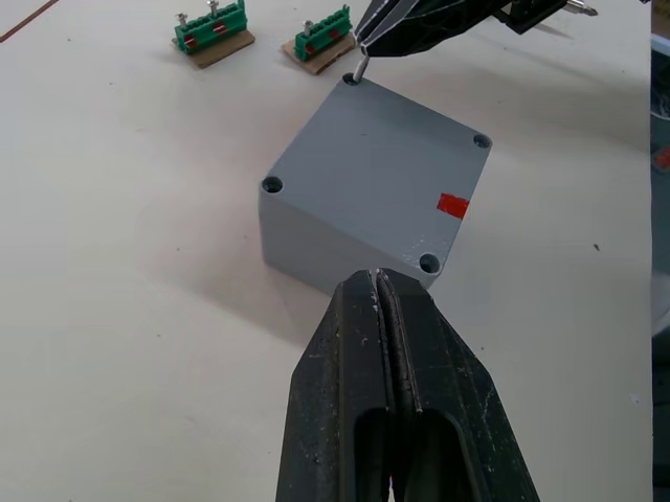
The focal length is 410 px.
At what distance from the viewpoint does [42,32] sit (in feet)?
0.801

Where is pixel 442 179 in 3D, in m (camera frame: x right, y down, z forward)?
(0.041, -0.028, 0.160)

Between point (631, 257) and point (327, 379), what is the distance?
24.4cm

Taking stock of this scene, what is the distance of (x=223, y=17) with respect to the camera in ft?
0.793

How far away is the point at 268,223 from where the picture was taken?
0.521 ft

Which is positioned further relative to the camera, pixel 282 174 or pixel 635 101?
pixel 635 101

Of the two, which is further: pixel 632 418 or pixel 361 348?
pixel 632 418

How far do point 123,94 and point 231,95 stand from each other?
0.199 ft

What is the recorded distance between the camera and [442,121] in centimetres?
17.5

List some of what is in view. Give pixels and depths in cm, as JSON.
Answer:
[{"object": "screw", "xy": [358, 69], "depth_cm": 17.6}, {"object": "flat grey-blue lid", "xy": [382, 166], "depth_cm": 15.8}]

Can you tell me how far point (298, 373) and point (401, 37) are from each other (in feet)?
0.475

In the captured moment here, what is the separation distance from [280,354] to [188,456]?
51 mm

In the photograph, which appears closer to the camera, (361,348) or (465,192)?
(361,348)

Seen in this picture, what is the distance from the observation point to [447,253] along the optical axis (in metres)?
0.143

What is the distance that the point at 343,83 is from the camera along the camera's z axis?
17.4 cm

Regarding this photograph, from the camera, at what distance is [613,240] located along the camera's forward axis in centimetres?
24.1

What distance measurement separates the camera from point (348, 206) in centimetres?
14.7

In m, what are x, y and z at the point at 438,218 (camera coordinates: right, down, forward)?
(0.037, -0.012, 0.150)
